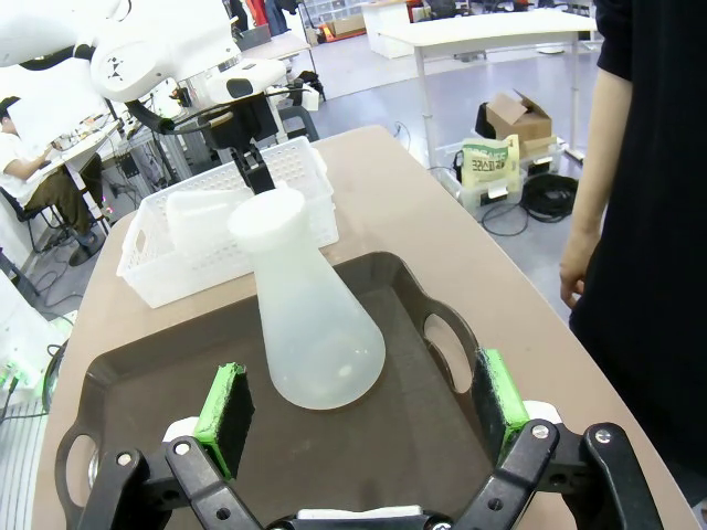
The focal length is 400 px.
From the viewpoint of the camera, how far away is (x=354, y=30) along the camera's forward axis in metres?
5.717

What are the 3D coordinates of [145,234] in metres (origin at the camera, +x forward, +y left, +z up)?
(0.533, 0.309, 0.062)

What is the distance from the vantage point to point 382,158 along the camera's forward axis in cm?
64.3

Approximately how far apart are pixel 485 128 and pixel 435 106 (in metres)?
1.181

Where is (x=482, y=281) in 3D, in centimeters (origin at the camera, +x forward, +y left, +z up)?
(39.6, -13.1, -0.5)

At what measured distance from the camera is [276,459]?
294 mm

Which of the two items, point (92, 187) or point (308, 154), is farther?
point (92, 187)

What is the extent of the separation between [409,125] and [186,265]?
282.2cm

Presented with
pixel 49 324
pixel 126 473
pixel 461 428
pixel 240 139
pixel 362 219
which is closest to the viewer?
pixel 126 473

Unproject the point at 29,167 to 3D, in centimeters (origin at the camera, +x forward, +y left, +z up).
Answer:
(184.0, 204.4, 68.6)

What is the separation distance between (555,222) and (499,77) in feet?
8.724

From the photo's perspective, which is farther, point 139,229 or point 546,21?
point 546,21

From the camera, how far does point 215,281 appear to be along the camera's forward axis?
481mm

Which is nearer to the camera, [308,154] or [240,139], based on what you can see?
[240,139]

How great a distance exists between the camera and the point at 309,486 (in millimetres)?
273

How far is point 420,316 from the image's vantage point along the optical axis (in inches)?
14.13

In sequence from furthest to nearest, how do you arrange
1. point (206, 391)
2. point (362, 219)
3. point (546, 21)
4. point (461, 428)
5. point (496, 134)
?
point (496, 134) > point (546, 21) > point (362, 219) > point (206, 391) > point (461, 428)

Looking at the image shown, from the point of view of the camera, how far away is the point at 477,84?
11.500 ft

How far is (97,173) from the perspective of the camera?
2.202m

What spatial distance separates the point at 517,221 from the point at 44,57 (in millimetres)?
1876

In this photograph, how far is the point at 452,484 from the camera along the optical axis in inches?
9.88

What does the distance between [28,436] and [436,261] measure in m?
0.789

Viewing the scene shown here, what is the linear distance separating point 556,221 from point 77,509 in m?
1.984
